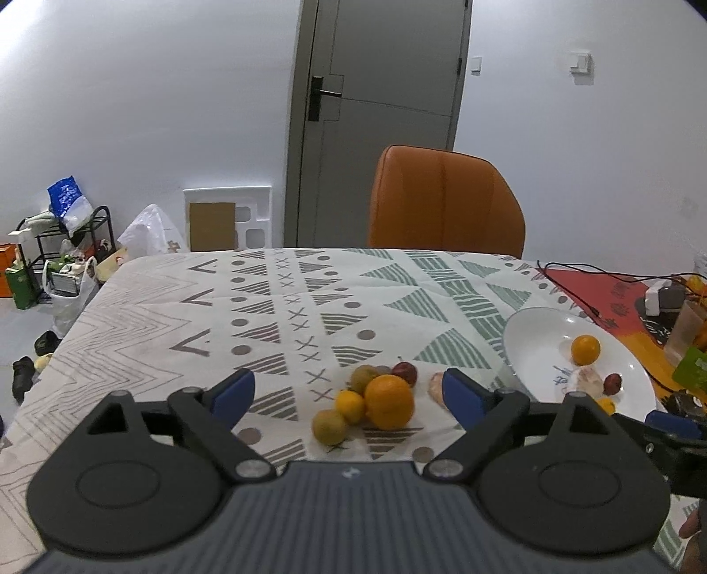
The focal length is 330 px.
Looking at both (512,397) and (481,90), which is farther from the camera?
(481,90)

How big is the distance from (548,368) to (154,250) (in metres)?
1.555

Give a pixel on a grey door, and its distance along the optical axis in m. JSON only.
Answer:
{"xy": [380, 110], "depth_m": 1.483}

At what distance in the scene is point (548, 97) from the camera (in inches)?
36.17

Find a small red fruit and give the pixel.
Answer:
[405,373]

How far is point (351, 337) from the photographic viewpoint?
33.1cm

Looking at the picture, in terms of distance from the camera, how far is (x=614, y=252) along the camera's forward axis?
0.767 meters

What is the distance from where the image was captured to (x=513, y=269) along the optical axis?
0.534 metres

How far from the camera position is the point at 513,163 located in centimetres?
120.6

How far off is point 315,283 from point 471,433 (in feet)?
1.180

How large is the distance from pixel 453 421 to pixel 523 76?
1433mm

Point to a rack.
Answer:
[66,252]

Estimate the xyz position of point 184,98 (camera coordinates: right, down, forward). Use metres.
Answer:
(-0.801, -0.950, 1.234)

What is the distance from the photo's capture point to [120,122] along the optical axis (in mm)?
1186

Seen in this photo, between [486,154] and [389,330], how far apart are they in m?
1.397

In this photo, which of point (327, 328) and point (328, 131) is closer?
point (327, 328)

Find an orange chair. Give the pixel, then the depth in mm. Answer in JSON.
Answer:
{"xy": [446, 203], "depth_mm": 814}

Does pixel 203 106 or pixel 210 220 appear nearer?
pixel 203 106

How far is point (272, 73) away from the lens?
1.278 metres

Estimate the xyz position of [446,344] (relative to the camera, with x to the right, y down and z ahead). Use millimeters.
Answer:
(100, 51, 330)

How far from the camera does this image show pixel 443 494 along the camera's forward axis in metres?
0.051
